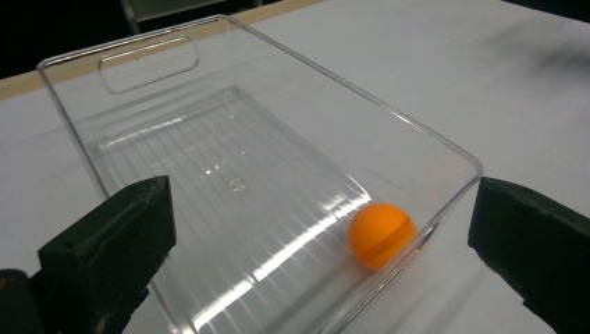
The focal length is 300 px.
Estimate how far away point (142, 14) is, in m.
1.51
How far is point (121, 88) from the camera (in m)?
0.34
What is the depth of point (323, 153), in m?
0.27
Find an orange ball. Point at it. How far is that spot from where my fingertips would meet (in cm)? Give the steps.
Where the fingertips would meet: at (320, 187), depth ≈ 11.4 cm
Orange ball: at (381, 230), depth ≈ 17.1 cm
Ahead = object depth − fingertip depth = 17.1 − 11.4 = 5.7 cm
Right of the fingertips ≈ 4.0 cm
Down from the fingertips ≈ 2.8 cm
Distance = √(ahead² + right² + down²) = √(5.7² + 4.0² + 2.8²) = 7.5 cm
